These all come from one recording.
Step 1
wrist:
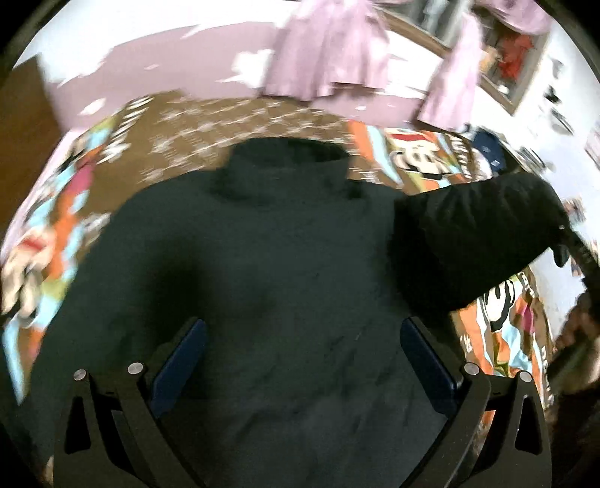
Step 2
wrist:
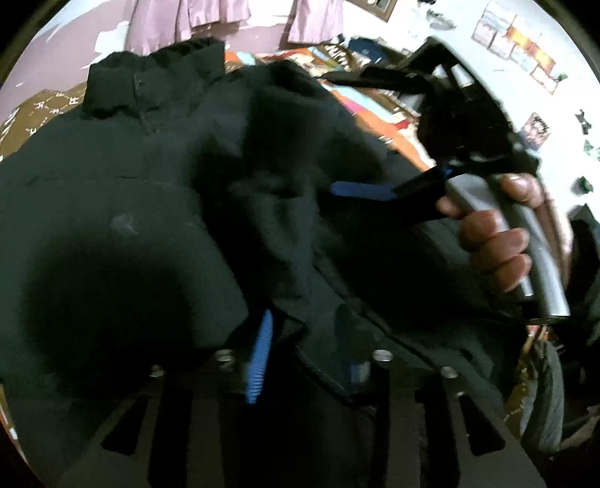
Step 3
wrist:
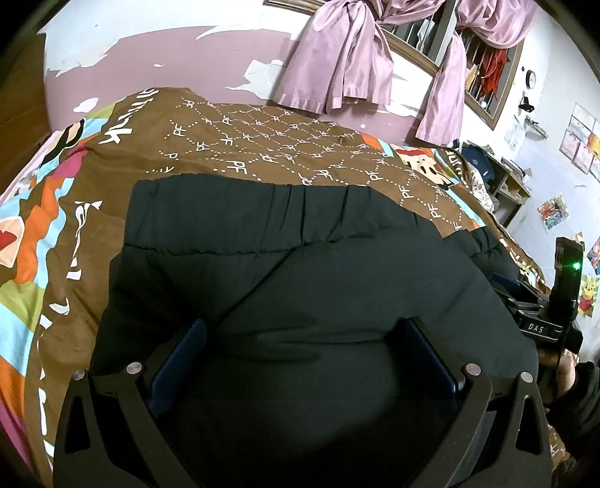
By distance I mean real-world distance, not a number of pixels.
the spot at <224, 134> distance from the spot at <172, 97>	20.4 centimeters
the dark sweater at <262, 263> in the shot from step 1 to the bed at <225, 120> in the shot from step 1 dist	50.8 centimeters
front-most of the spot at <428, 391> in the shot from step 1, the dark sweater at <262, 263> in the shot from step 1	the spot at <428, 391> in the shot from step 1
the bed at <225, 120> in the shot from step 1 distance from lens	55.0 centimeters
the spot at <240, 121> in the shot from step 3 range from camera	51.0 centimeters
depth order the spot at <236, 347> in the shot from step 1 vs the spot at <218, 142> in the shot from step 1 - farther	the spot at <218, 142> in the shot from step 1
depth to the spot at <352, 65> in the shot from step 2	81.6 centimeters
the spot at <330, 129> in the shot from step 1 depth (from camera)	61.6 centimeters
